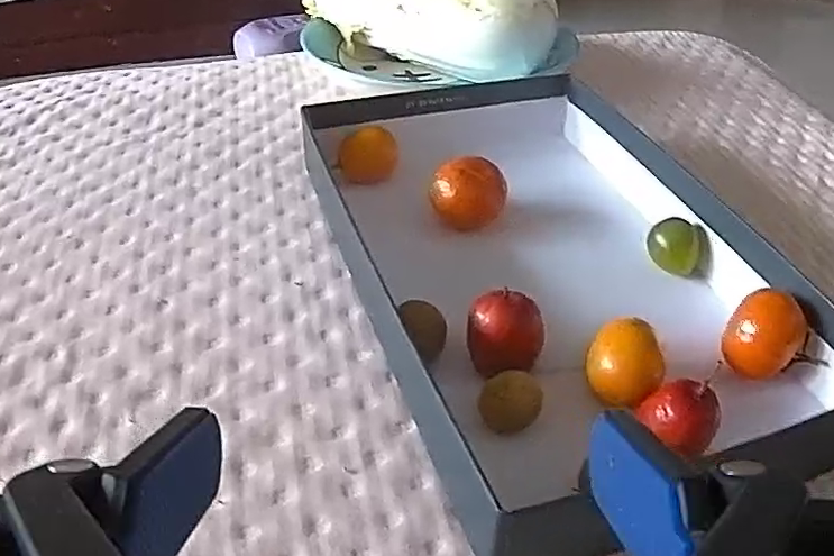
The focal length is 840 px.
**Question:** Of the red fruit at pixel (506,333) and the cabbage at pixel (468,19), is the cabbage at pixel (468,19) the one that isn't nearer the camera?
**Answer:** yes

**Question:** If a slot were just wide enough for the cabbage at pixel (468,19) to pass through, could the red fruit at pixel (506,333) pass through it too?
**Answer:** yes

**Question:** When a scanner sweeps this picture from top to bottom, does it reach the cabbage at pixel (468,19) later than the red fruit at pixel (506,333)?
**Answer:** no

**Question:** Considering only the red fruit at pixel (506,333) and the cabbage at pixel (468,19), is the cabbage at pixel (468,19) in the background or the foreground?
**Answer:** the background

**Question:** If objects in the photo were listed from top to bottom, which of the cabbage at pixel (468,19) or the red fruit at pixel (506,333) would come later?
**Answer:** the red fruit

